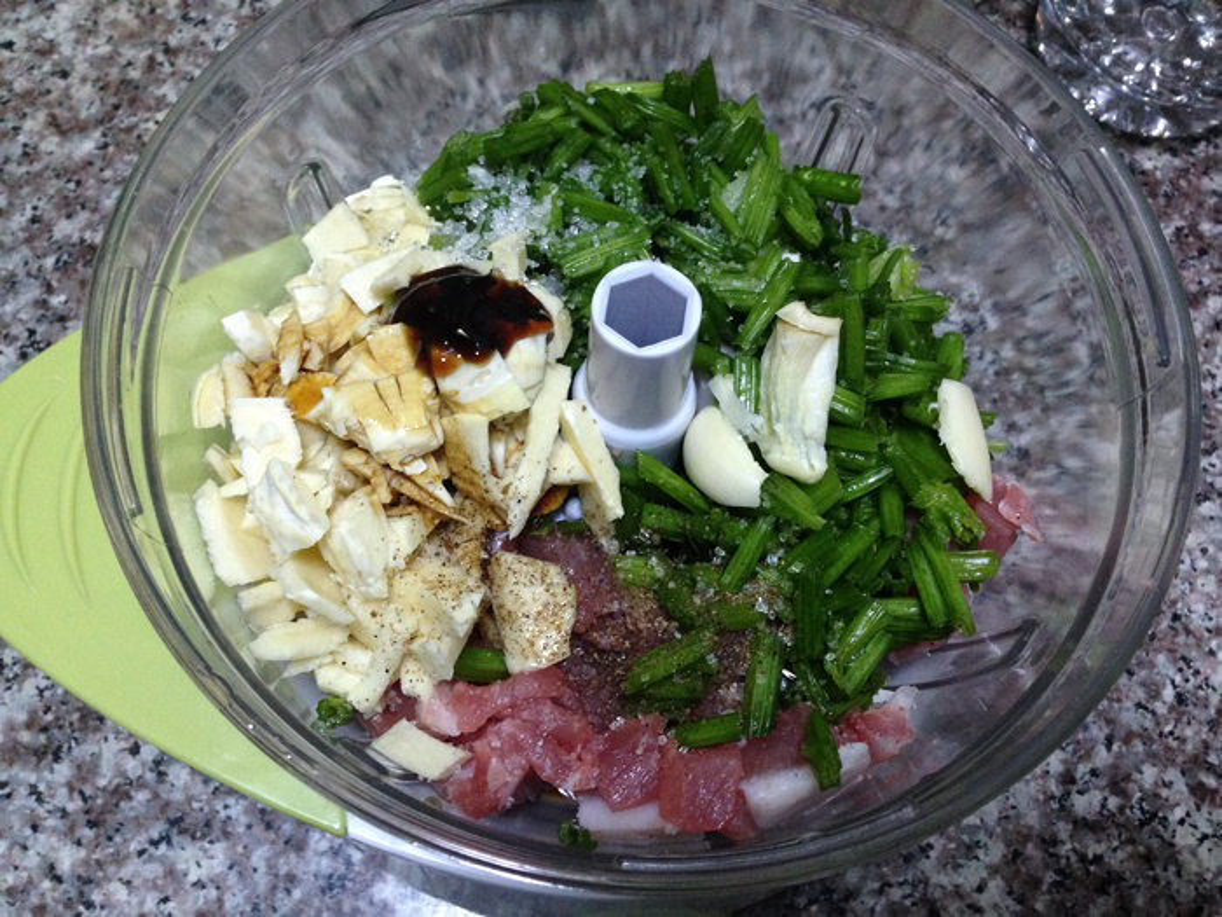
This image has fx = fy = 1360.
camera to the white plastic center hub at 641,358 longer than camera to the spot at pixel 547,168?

No.

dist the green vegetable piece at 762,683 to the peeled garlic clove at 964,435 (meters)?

0.066

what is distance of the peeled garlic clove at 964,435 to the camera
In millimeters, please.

277

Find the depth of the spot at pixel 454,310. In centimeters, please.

26.7

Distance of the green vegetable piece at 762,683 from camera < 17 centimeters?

No.

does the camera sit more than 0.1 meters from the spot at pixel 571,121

Yes.

